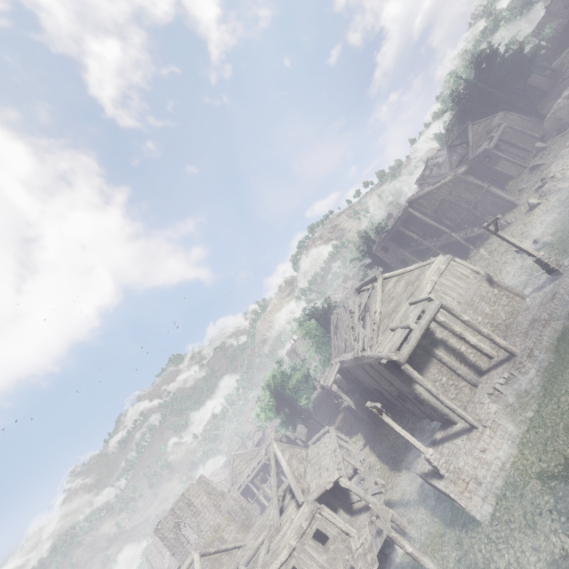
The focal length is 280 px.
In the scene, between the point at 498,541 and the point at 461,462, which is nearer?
the point at 498,541

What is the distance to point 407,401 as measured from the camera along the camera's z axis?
777 inches

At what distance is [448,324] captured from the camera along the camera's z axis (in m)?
18.2

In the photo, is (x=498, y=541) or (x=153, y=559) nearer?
(x=498, y=541)

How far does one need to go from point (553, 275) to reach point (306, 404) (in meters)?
29.0

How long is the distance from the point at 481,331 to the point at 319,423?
85.8ft

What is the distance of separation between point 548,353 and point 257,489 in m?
43.0

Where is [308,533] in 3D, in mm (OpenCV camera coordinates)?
(1341, 14189, 16188)

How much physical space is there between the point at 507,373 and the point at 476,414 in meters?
2.76

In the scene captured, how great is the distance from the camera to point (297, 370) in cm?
3881

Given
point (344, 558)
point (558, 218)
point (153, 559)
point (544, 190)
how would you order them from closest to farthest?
1. point (344, 558)
2. point (558, 218)
3. point (544, 190)
4. point (153, 559)

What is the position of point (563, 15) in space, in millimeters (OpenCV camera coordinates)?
(62822, -60618, 64125)

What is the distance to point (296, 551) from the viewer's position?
16125mm

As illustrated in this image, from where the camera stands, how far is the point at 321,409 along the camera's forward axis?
4528 centimetres

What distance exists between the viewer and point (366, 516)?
16.1 m

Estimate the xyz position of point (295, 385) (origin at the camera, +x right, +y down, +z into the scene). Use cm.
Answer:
(149, 1350, 3806)

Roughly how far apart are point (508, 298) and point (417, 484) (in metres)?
13.4

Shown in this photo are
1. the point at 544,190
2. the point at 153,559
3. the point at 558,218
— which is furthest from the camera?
the point at 153,559

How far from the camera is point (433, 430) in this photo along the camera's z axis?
776 inches

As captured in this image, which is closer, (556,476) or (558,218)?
(556,476)

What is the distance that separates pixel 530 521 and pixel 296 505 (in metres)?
12.9

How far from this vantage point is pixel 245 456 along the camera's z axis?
44281 millimetres

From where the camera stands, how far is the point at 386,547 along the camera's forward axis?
1625 centimetres
